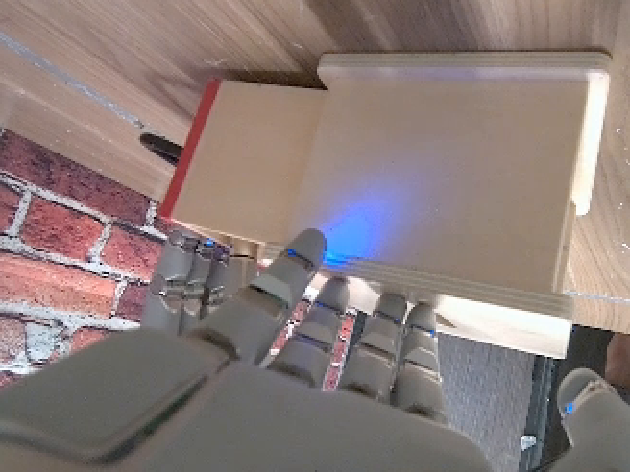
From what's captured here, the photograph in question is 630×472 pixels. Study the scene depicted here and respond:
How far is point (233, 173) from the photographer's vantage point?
279mm

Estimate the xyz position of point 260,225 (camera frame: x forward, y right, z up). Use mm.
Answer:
(256, -28, 4)

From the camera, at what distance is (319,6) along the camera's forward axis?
22.2cm

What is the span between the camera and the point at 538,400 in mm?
1734

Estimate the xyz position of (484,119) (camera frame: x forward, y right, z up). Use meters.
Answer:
(0.189, 0.078, 0.050)

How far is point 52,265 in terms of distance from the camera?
669 mm

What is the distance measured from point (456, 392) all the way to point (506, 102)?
1980mm

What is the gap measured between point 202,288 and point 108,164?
0.366m

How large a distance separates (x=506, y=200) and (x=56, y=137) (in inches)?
22.57

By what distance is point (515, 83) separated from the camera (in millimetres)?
191

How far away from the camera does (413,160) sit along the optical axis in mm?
199

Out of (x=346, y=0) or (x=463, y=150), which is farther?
(x=346, y=0)

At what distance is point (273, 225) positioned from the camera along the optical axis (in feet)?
0.822

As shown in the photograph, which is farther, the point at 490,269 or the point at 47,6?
the point at 47,6

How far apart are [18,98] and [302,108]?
36.2 centimetres

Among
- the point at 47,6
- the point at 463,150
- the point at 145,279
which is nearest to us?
the point at 463,150

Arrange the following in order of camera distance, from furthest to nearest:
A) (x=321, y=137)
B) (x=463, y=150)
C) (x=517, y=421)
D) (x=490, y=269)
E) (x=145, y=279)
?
(x=517, y=421) → (x=145, y=279) → (x=321, y=137) → (x=463, y=150) → (x=490, y=269)

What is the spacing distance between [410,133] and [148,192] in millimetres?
594

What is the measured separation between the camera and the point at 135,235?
752 millimetres

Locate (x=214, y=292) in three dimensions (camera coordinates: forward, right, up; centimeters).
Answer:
(34.3, -7.1, -4.1)

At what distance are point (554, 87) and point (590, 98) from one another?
0.055 feet

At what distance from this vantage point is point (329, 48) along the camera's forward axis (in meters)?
0.249

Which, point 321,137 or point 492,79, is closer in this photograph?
point 492,79
